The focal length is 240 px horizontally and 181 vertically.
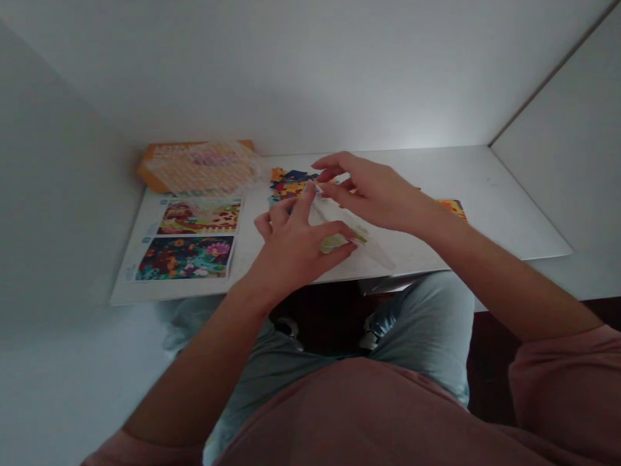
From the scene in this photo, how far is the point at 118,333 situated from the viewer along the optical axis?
16.03 inches

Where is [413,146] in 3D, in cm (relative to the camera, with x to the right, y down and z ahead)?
(26.5, -29.3, 58.9)

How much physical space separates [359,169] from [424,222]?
95mm

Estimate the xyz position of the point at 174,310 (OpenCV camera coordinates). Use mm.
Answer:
(-284, 218, 540)

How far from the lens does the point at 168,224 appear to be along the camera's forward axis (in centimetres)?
53.8

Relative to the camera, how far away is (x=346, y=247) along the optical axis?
299mm

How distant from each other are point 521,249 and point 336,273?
41.2 centimetres

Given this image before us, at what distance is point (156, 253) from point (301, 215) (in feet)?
1.170

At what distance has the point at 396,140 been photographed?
0.586m

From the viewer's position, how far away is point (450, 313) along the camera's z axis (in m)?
0.452

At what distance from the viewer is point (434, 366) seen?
1.377 ft

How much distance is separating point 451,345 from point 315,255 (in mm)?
417

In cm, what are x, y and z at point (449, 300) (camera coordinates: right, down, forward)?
(29.9, 19.1, 46.7)

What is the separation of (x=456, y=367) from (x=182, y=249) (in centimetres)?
62.1

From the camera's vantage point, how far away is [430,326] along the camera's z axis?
45.9 centimetres

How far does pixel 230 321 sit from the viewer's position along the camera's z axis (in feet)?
0.803

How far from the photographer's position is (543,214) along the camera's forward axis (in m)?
0.479

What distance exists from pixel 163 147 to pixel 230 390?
2.050 ft
